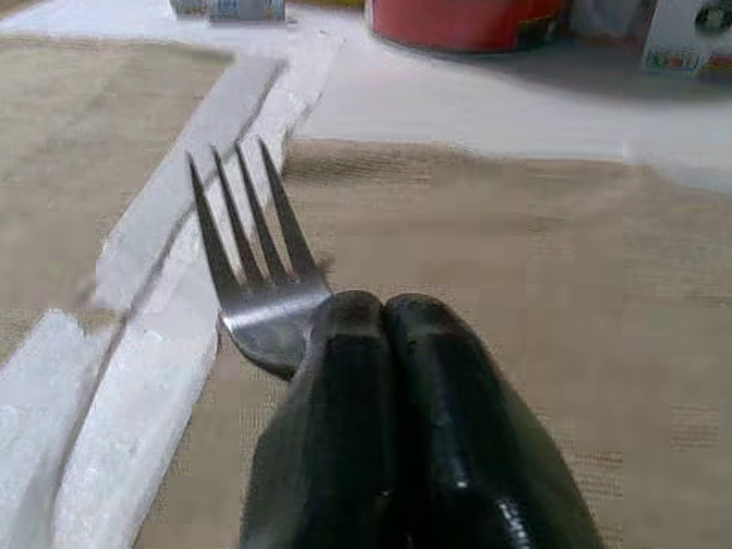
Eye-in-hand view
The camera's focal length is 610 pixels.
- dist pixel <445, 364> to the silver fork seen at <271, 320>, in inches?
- about 2.5 inches
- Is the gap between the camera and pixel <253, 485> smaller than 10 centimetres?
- yes
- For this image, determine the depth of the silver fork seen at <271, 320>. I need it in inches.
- about 5.3 inches
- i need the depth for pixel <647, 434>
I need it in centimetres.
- about 11.5 centimetres
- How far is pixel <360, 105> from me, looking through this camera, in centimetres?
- about 24.9 centimetres
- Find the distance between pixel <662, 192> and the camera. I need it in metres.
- about 0.192 metres
